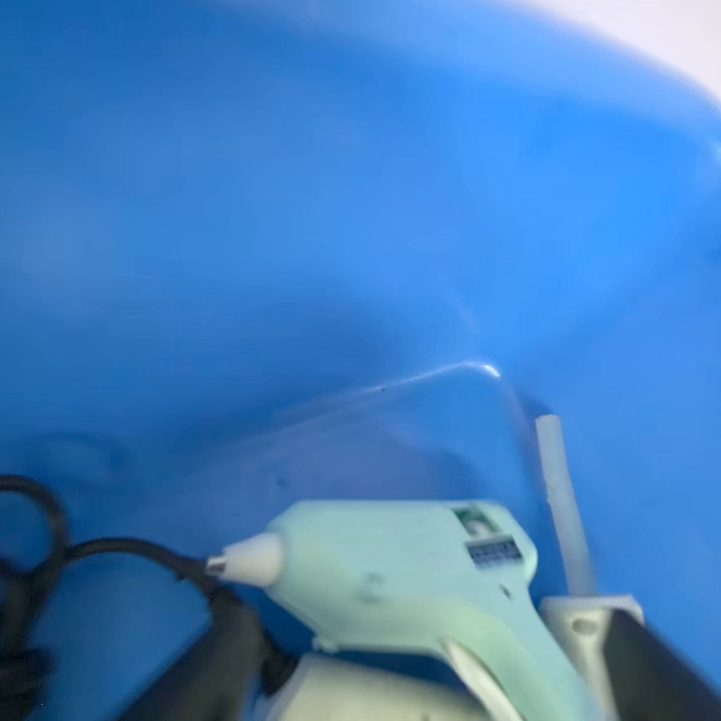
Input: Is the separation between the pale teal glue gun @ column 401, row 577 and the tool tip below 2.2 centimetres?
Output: Yes
